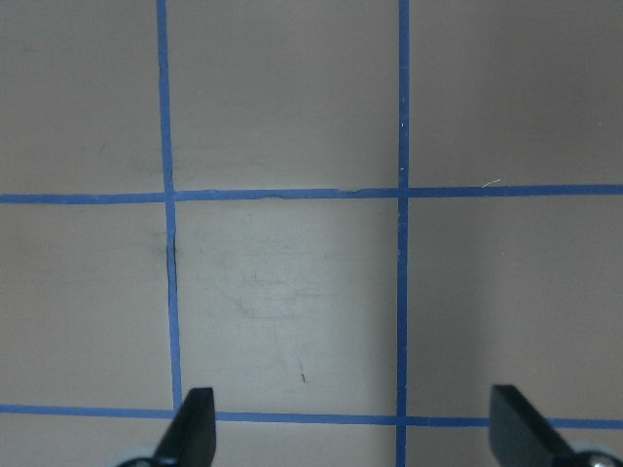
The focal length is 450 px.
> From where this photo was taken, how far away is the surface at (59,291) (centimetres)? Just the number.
48.9
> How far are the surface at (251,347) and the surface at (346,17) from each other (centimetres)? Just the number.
34.8
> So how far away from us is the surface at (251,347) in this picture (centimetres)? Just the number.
47.8
